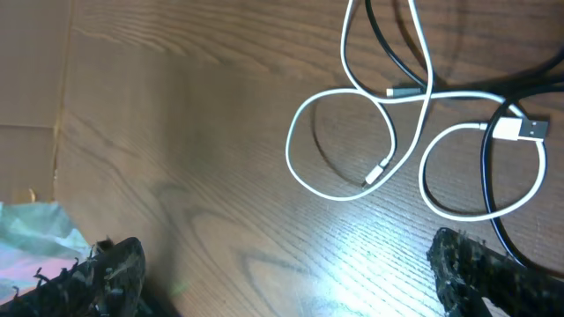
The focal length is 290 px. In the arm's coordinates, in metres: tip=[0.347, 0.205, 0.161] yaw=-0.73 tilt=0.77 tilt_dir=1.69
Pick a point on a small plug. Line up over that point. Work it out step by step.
Small plug: pixel (377, 173)
Spot straight below the gripper: (404, 208)
Gap right in the image ≈ -0.020 m
Gap up in the image ≈ 0.029 m
Image right, in the arm's axes = (cos(yaw), sin(yaw)) = (cos(-0.73), sin(-0.73)) = (0.745, -0.667)
Image up, in the arm's axes = (-sin(yaw), cos(yaw)) = (0.667, 0.745)
Move = gap right × image right + gap up × image up = -0.020 × (0.745, -0.667) + 0.029 × (0.667, 0.745) = (0.004, 0.035) m
New position = tip + move = (0.347, 0.205) + (0.004, 0.035) = (0.351, 0.240) m
Length of the move = √(0.004² + 0.035²) = 0.035 m
Lined up before the move (within 0.02 m)? 0.035 ≥ 0.02, so no
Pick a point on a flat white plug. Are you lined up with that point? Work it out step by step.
Flat white plug: pixel (520, 129)
Spot straight below the gripper: (404, 208)
Gap right in the image ≈ 0.073 m
Gap up in the image ≈ 0.058 m
Image right, in the arm's axes = (cos(yaw), sin(yaw)) = (cos(-0.73), sin(-0.73)) = (0.745, -0.667)
Image up, in the arm's axes = (-sin(yaw), cos(yaw)) = (0.667, 0.745)
Move = gap right × image right + gap up × image up = 0.073 × (0.745, -0.667) + 0.058 × (0.667, 0.745) = (0.093, -0.005) m
New position = tip + move = (0.347, 0.205) + (0.093, -0.005) = (0.440, 0.200) m
Length of the move = √(0.093² + (-0.005)²) = 0.093 m
Lined up (within 0.02 m)? 0.093 ≥ 0.02, so no
